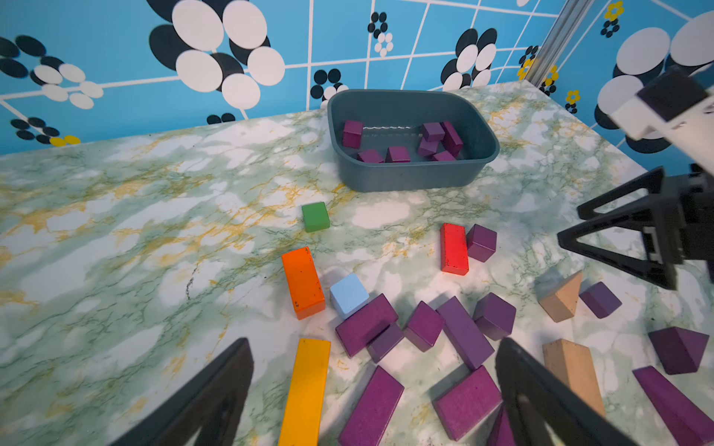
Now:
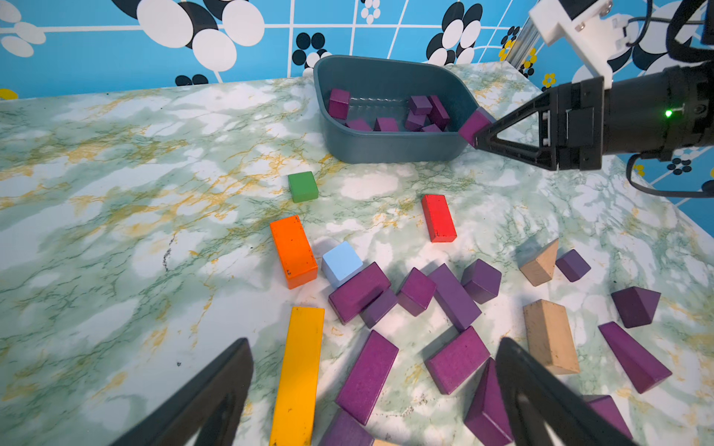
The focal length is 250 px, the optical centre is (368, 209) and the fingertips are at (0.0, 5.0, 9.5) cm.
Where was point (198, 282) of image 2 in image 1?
[215, 311]
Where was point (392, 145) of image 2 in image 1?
[402, 174]
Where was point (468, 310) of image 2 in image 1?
[479, 347]
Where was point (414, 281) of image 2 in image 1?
[421, 315]
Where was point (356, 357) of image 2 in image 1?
[361, 393]
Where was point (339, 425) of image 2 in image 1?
out of view
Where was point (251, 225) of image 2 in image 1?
[266, 255]
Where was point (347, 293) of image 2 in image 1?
[353, 325]
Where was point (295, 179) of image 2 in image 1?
[308, 210]
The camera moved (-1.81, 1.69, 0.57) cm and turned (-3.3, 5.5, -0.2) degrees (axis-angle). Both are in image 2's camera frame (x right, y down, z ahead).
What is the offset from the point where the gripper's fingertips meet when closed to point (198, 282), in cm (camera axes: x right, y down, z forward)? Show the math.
Same point in image 1: (215, 311)
Lens distortion: small, but non-square pixels can throw off triangulation
Depth by eye: about 23.3 cm
Right of the camera: about -15.9 cm
Down from the camera: about 6.4 cm
Offset = (right, down, depth) - fingertips = (-15.9, 6.4, 23.3) - (0.0, 5.0, 9.5) = (-15.9, 1.4, 13.8) cm
Would closing now pinch that exact spot? no
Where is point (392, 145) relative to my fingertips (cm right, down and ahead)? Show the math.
Same point in image 1: (402, 174)
Lens distortion: small, but non-square pixels can throw off triangulation
Depth by eye: about 32.4 cm
Right of the camera: about 3.0 cm
Down from the camera: about -7.7 cm
Offset = (right, down, depth) - fingertips = (3.0, -7.7, 32.4) - (0.0, 5.0, 9.5) = (3.0, -12.7, 22.9) cm
Would closing now pinch that exact spot? no
